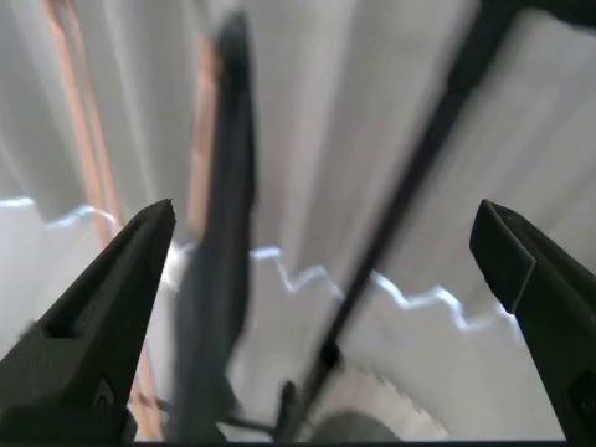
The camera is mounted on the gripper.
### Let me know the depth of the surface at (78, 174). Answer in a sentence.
Relative to the camera, the surface at (78, 174) sits at a depth of 48 inches.

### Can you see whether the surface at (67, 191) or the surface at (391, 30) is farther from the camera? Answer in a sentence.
Given the surface at (67, 191) and the surface at (391, 30), the farther one from the lens is the surface at (67, 191).

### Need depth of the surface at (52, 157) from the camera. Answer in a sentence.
Measured from the camera, the surface at (52, 157) is 46 inches away.

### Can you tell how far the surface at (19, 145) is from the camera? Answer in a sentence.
The distance between the camera and the surface at (19, 145) comes out to 43 inches.

